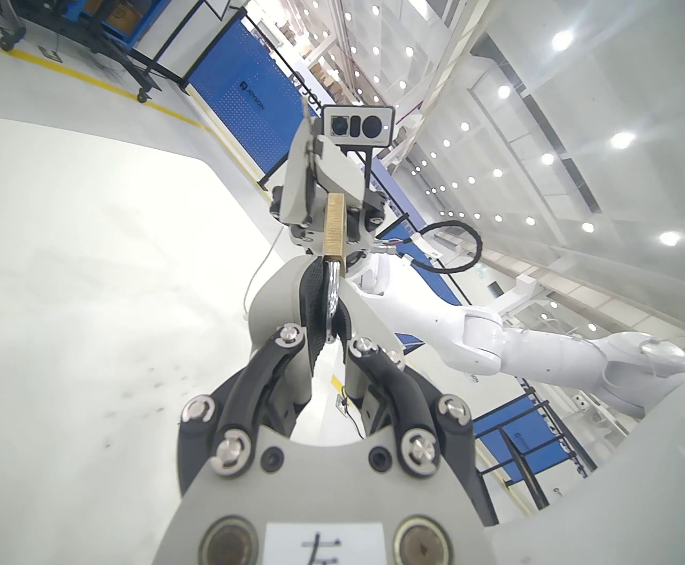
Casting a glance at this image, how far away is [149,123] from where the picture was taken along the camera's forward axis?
1.737 metres

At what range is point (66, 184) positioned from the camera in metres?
0.282

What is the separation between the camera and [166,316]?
30.6cm

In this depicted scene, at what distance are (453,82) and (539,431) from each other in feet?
21.028

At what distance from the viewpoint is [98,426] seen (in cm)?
19.5

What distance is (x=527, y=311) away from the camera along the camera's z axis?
564.5 centimetres

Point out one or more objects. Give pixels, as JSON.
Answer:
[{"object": "steel shackle", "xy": [333, 289]}, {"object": "lock", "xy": [335, 228]}]

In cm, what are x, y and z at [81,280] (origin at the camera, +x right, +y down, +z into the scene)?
(-25.4, -0.2, 24.5)

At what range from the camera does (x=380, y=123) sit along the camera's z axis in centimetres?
23.1

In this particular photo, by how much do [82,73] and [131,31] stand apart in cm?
89.8

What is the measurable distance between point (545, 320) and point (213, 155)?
273.47 inches

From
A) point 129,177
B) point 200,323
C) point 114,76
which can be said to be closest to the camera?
point 200,323

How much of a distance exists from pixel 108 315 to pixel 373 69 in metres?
8.260

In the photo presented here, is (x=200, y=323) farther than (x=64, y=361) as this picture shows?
Yes

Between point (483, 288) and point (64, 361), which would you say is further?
point (483, 288)

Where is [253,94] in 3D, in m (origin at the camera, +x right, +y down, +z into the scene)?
(-0.833, -1.991, 2.634)

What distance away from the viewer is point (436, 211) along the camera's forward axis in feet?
24.830

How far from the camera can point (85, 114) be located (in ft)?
4.141
